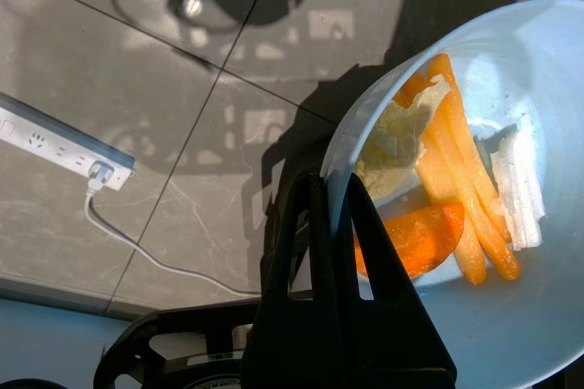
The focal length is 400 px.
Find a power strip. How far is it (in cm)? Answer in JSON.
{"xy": [15, 123], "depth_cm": 56.8}
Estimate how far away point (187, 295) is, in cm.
93.5
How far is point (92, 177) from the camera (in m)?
0.622
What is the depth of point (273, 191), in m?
0.757
